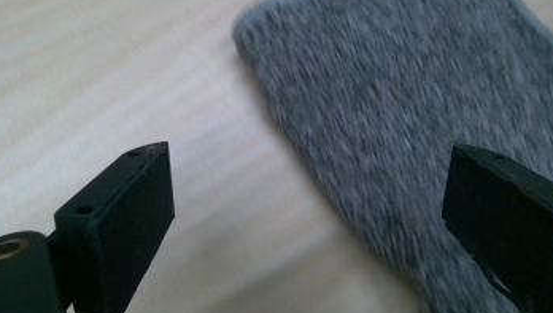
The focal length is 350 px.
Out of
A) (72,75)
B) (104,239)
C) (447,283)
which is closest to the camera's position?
(104,239)

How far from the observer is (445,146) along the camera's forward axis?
0.125 meters

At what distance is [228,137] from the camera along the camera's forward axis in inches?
5.35

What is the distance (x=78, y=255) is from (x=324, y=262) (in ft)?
0.268

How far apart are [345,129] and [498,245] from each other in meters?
0.070

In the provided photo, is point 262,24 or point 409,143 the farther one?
point 262,24

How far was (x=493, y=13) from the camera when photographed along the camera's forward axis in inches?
6.28

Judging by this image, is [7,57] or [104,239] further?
[7,57]

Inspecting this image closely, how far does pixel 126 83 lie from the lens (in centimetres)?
14.1

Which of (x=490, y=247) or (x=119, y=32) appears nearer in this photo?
(x=490, y=247)

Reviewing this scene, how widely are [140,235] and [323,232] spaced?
2.69 inches

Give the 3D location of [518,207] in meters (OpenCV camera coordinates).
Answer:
(0.049, 0.010, 0.070)

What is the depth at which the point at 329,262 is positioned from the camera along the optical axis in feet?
0.403

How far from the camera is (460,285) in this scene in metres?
0.109

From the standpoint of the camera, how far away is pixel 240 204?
0.419 feet

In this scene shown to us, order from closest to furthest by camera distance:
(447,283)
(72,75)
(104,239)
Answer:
(104,239) → (447,283) → (72,75)

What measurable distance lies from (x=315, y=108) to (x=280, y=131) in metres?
0.017

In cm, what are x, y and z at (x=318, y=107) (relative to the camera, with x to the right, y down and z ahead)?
(1.7, -2.0, 13.8)

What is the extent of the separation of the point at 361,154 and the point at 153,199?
0.261 feet

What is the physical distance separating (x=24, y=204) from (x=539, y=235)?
15.2 cm

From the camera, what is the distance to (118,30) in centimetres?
14.9

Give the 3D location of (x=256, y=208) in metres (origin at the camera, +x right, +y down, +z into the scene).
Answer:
(-0.007, 0.019, 0.127)

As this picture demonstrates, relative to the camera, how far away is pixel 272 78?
142 mm
